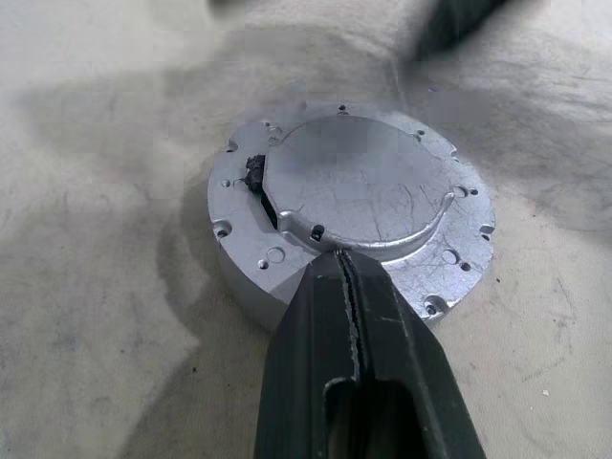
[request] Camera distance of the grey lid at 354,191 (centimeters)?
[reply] roughly 11.4 centimeters
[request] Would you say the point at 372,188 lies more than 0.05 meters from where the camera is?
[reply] yes
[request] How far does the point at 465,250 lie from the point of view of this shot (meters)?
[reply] roughly 0.115 meters
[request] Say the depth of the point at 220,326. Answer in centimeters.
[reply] roughly 13.1 centimeters
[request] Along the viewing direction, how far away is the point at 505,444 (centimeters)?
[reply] roughly 12.0 centimeters
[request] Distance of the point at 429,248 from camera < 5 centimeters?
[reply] no
